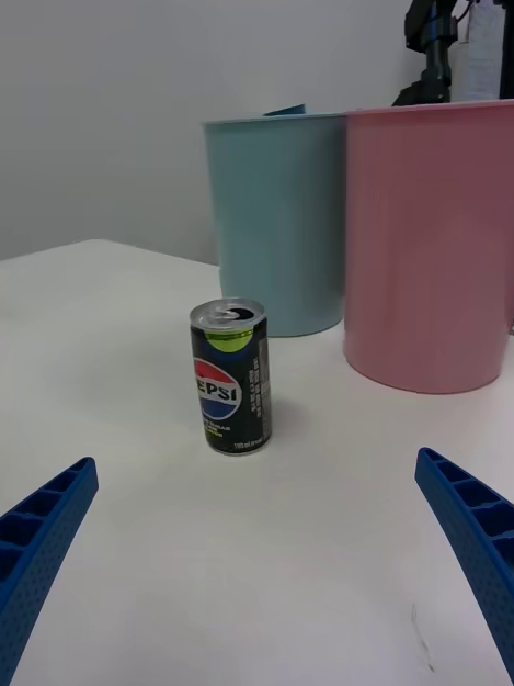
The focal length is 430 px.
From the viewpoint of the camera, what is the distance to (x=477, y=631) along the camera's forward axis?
0.198 metres

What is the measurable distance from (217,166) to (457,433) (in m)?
0.322

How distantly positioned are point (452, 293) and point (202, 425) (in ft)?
0.722

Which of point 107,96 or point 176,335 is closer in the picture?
point 176,335

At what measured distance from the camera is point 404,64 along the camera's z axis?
2729 mm

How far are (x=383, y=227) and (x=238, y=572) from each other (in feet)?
0.845

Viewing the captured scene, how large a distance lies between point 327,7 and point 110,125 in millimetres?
1373

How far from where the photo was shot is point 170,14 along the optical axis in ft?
4.841

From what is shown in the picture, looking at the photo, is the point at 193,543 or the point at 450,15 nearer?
the point at 193,543

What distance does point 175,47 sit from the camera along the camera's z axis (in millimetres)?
1525

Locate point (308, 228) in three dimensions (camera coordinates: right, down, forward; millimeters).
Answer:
(51, -113, 428)

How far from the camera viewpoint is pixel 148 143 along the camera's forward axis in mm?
1542

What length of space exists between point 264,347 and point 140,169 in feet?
4.831

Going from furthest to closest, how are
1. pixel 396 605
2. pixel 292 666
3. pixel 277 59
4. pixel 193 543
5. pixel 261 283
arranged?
pixel 277 59 > pixel 261 283 > pixel 193 543 > pixel 396 605 > pixel 292 666

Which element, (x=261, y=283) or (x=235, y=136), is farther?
(x=261, y=283)

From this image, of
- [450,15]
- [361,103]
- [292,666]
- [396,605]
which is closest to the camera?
[292,666]

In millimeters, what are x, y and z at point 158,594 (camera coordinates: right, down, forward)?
(-52, 132, 223)

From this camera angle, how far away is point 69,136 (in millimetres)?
1334

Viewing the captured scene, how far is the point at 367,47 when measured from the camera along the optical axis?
7.843 feet

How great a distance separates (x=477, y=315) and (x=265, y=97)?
191.4cm

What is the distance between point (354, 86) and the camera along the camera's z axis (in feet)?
7.835

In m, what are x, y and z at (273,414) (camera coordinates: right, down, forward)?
(0.014, 0.059, 0.358)

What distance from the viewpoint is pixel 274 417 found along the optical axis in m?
0.353
